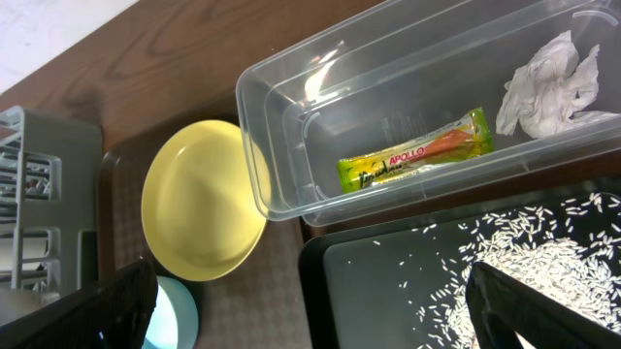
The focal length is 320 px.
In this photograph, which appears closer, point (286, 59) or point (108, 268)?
point (286, 59)

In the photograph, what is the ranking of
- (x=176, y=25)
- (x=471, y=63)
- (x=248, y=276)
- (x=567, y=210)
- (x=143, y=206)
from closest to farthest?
(x=567, y=210)
(x=471, y=63)
(x=248, y=276)
(x=143, y=206)
(x=176, y=25)

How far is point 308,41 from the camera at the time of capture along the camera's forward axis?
9.68 inches

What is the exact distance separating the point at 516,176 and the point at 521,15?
144 millimetres

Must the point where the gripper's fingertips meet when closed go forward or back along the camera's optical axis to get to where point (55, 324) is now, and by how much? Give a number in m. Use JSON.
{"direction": "back", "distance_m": 0.038}

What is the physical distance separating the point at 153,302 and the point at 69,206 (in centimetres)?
42.2

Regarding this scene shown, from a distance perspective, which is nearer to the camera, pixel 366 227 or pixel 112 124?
pixel 366 227

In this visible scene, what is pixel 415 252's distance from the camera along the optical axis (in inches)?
11.17

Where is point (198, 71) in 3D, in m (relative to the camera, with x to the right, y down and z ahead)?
(-0.150, -0.140, 0.430)

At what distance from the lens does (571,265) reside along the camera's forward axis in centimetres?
23.9

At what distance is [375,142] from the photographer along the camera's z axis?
0.31m

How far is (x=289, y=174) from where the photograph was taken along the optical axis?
30.8 cm

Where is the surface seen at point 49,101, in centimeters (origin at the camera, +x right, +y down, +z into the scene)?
(-46.7, -13.0, 56.3)

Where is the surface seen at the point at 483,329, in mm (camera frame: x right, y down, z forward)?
(50, 44, 89)

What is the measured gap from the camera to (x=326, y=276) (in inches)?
12.30

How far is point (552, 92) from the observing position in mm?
244

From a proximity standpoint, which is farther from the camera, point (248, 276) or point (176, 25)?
point (176, 25)

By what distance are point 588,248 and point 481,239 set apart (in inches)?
2.82

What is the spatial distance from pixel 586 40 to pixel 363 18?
19.2 cm

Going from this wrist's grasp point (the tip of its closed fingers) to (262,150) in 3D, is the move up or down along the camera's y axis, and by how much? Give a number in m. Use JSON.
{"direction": "up", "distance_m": 0.053}

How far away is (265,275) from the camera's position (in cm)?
33.7

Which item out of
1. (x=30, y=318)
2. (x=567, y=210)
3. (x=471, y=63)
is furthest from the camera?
(x=471, y=63)

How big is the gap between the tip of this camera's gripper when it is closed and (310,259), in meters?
0.23

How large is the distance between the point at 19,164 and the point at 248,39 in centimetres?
31.9

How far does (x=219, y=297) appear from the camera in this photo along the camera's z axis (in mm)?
356

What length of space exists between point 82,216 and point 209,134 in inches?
8.60

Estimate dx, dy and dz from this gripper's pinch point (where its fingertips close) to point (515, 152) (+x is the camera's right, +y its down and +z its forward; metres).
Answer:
(0.137, -0.048, 0.110)
